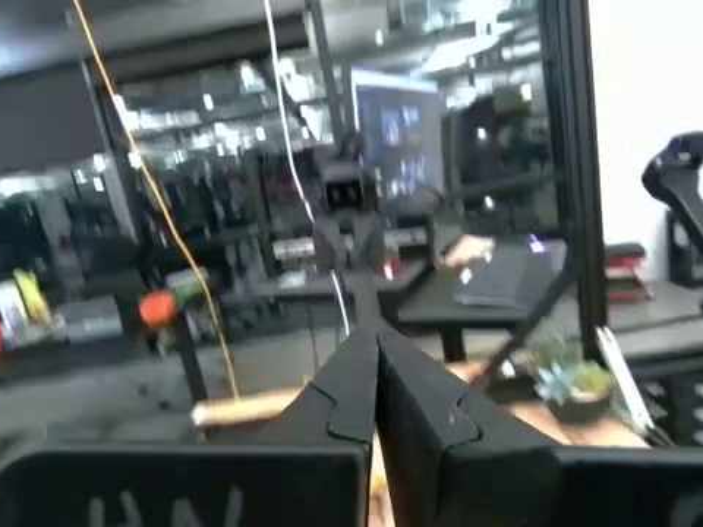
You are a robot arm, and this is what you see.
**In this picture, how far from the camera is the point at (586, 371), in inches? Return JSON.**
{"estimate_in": 28.0}

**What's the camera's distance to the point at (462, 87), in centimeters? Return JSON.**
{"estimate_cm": 339.7}

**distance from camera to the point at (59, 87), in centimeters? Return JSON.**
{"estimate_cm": 261.4}

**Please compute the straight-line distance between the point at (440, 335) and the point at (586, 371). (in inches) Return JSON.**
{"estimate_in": 14.3}

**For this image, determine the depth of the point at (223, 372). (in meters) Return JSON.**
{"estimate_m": 2.966}

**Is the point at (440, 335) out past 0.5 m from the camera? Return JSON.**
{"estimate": true}

